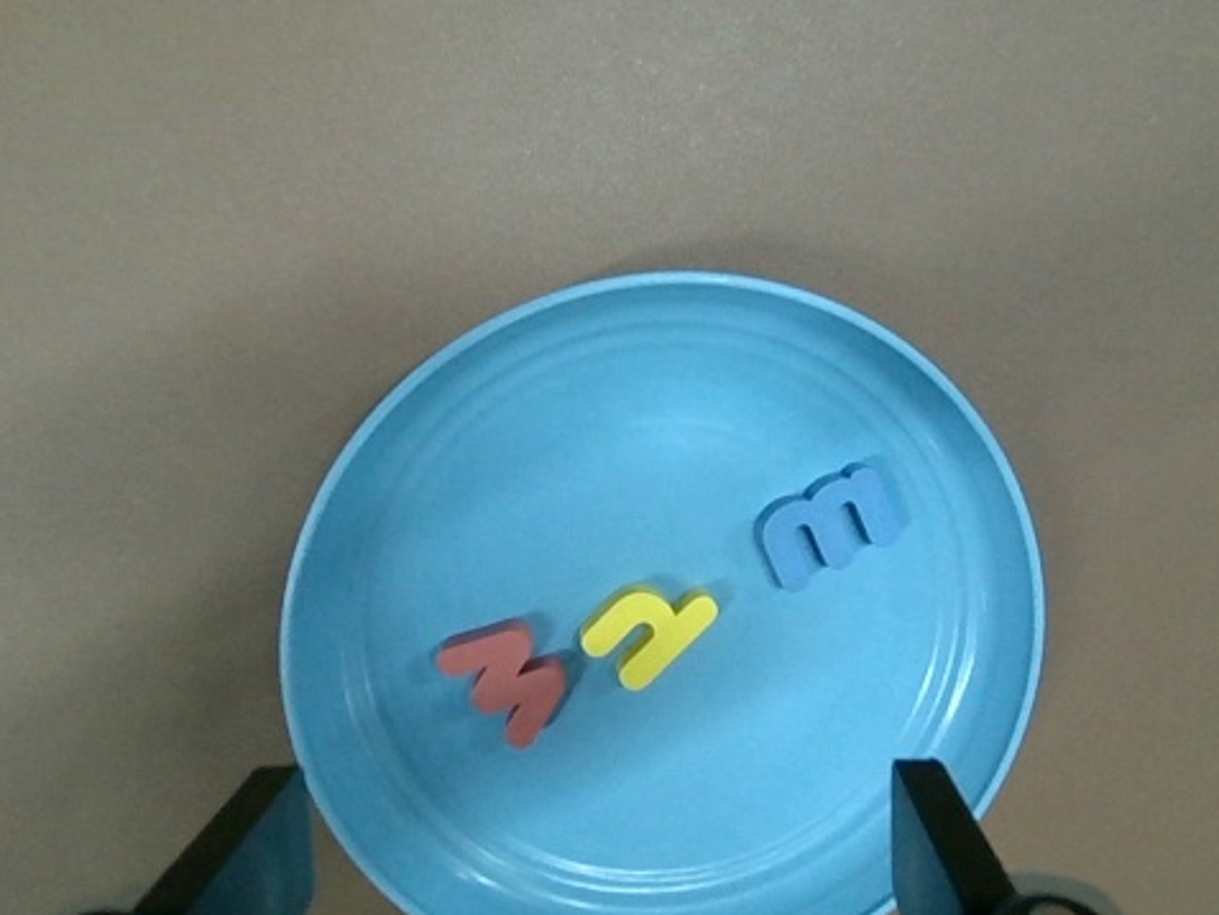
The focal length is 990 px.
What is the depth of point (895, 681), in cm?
28.0
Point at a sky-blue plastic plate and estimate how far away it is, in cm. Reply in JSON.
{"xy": [946, 617], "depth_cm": 27.6}
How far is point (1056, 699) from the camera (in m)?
0.294
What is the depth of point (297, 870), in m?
0.145
